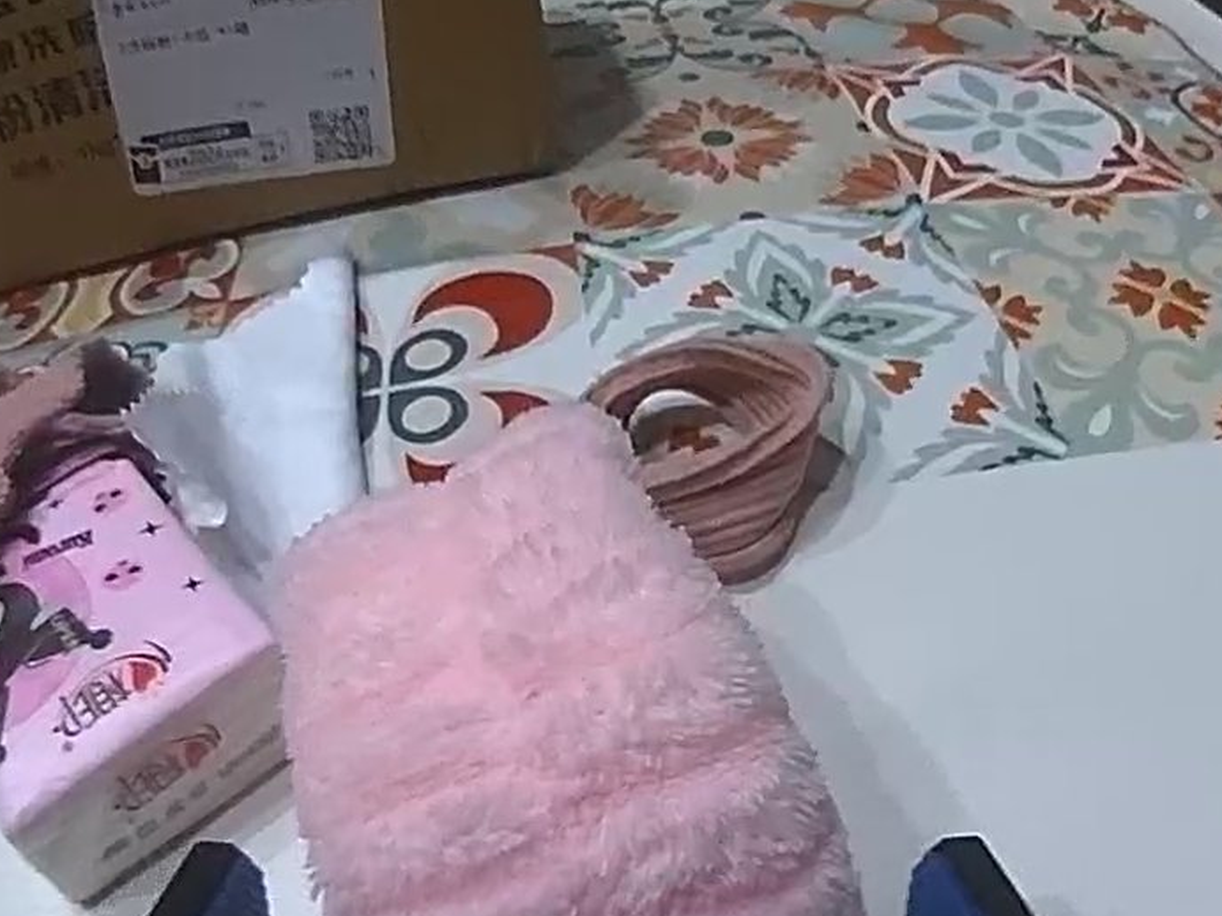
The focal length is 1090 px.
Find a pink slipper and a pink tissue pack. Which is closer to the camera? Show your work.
Pink slipper: pixel (572, 824), depth ~ 10.3 cm
Pink tissue pack: pixel (129, 688), depth ~ 14.8 cm
Comparison: 10.3 < 14.8
Answer: pink slipper
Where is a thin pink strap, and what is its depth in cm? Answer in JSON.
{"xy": [729, 481], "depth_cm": 17.7}
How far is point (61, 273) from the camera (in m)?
0.283
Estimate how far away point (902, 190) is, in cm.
26.6
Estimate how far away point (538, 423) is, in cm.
13.3
